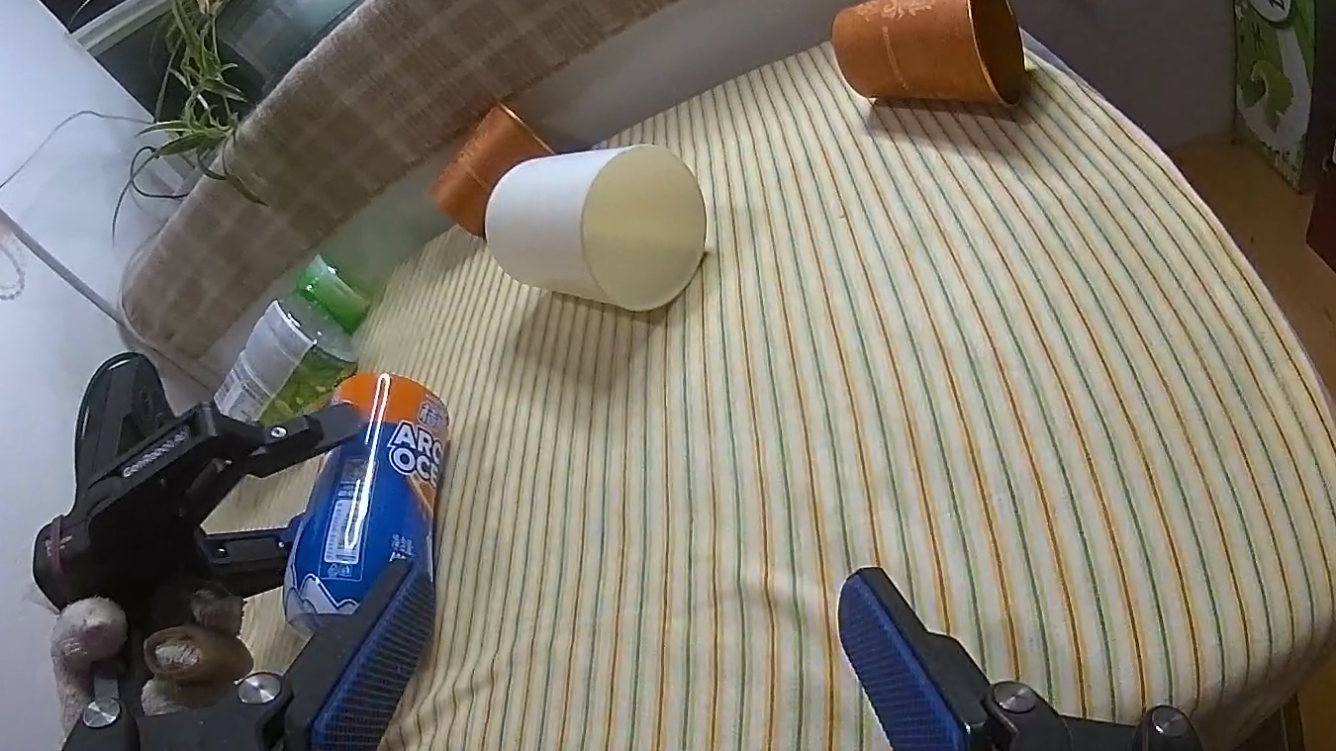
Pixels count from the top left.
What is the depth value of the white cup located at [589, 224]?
Roughly 23.7 centimeters
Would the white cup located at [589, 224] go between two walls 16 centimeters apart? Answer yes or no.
Yes
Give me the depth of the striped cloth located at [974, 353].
Roughly 18.4 centimeters
